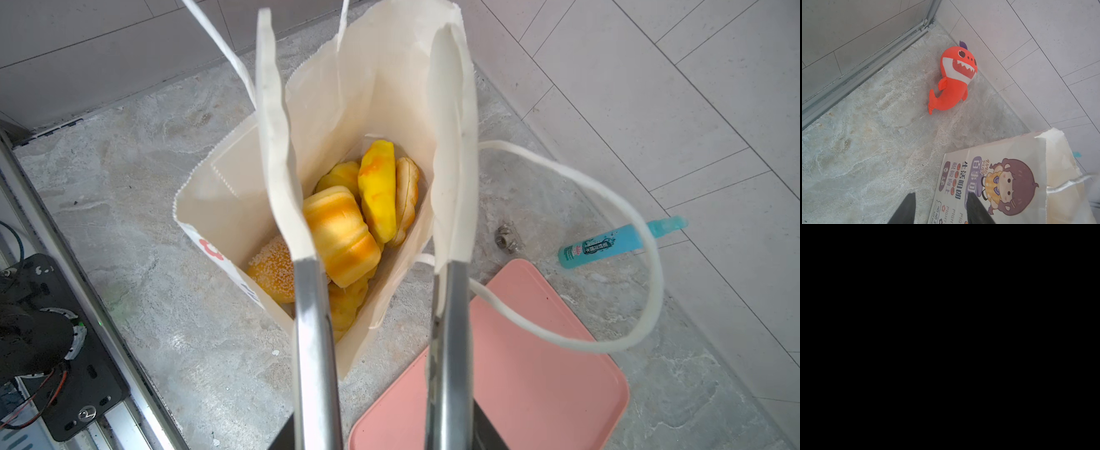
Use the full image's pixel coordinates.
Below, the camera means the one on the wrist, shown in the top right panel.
how far forward along the tool axis is the red plush shark at pixel (953,80) relative to the finger tips
Measure in centimeters.
Answer: roughly 33.8 centimeters
Would you say the red plush shark at pixel (953,80) is left or right of the gripper?
Answer: right
